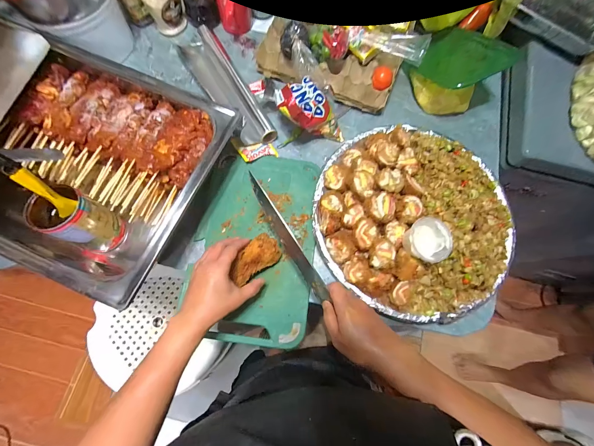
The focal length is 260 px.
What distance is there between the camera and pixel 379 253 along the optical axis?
40.1 centimetres

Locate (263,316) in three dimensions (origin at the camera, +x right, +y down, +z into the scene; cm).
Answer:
(-5.7, 15.7, 43.7)

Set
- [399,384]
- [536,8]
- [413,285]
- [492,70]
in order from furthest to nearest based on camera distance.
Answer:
1. [536,8]
2. [492,70]
3. [413,285]
4. [399,384]

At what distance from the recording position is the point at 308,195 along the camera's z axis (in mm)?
498

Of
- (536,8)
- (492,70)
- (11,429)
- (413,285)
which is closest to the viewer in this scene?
(413,285)

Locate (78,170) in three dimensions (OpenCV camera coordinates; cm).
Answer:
(-38.3, -9.1, 45.4)

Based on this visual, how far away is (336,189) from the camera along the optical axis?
460 mm

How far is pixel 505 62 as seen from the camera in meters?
0.48

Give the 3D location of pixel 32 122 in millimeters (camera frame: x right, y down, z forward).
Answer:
(-464, -176, 456)

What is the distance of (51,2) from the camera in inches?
17.69

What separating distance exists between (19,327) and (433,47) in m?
1.80

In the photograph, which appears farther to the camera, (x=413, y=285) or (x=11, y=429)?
(x=11, y=429)

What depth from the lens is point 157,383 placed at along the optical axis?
28.9 cm

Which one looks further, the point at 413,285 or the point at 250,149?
the point at 250,149

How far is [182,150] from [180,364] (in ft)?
1.01

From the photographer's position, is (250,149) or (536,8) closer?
(250,149)

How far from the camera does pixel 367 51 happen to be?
1.712 ft

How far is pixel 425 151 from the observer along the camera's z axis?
49.5 centimetres

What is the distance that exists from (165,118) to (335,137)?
319 mm

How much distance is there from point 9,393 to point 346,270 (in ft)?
5.10

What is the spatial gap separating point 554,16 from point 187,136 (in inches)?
32.51

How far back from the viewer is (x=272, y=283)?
448 mm

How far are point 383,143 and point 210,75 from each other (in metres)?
0.40
